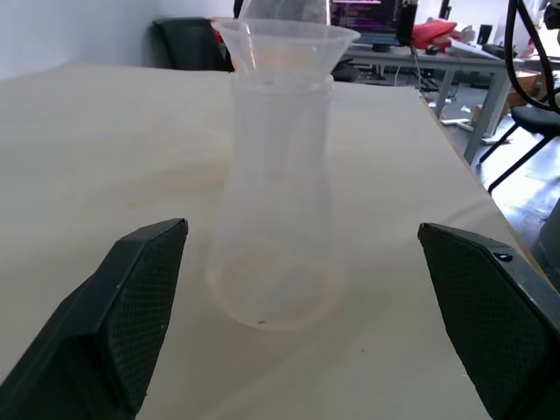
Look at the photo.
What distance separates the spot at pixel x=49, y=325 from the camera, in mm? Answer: approx. 57mm
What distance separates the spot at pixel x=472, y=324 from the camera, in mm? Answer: approx. 75mm
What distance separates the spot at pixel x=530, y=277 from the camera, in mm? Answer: approx. 66mm
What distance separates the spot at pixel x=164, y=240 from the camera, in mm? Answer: approx. 84mm
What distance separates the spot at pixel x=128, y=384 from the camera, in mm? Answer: approx. 63mm
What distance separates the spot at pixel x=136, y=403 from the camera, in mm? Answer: approx. 67mm
